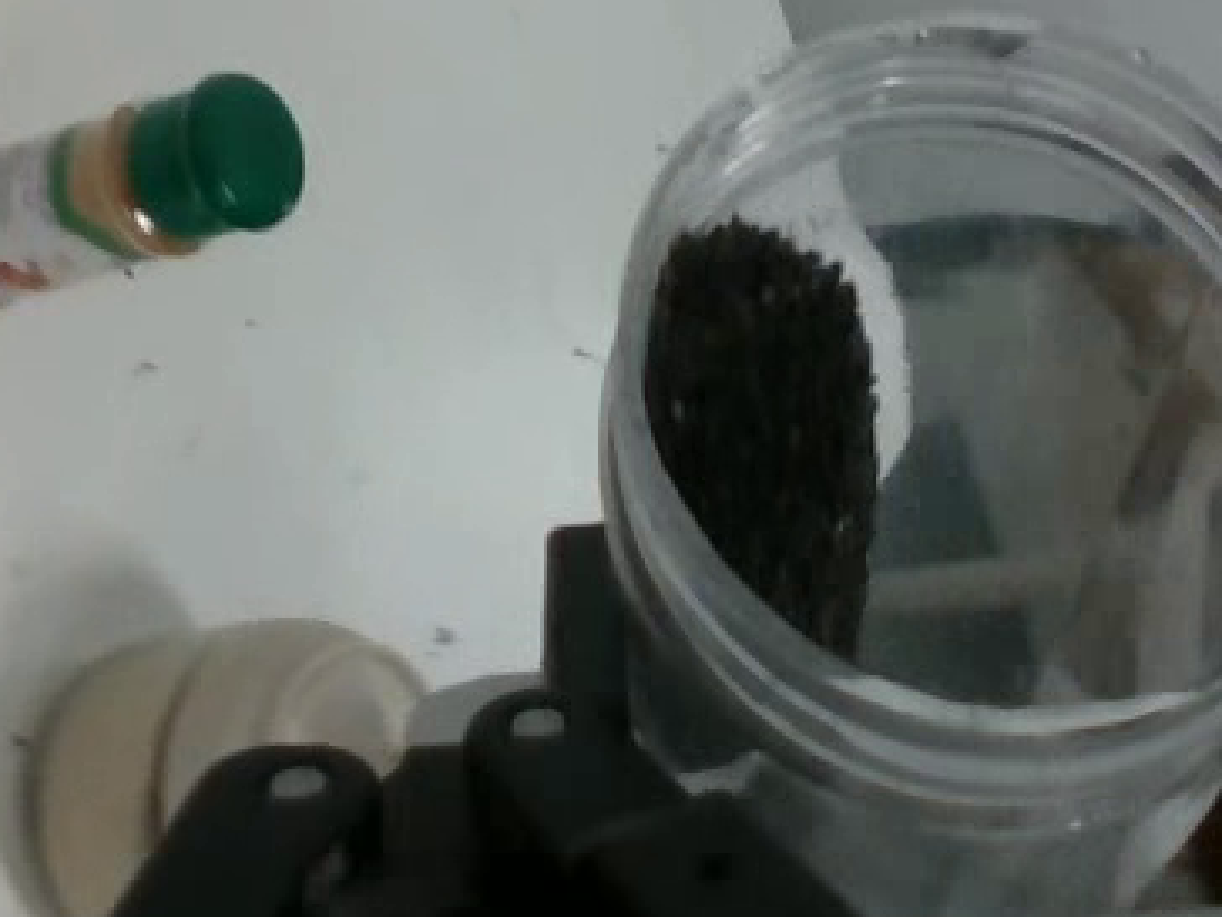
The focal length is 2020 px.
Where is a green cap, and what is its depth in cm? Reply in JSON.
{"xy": [213, 152], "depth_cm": 44.7}
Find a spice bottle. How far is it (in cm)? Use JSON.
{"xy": [132, 186], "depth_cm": 45.6}
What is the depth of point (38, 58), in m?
0.547
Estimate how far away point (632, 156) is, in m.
0.805
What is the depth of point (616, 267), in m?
0.781
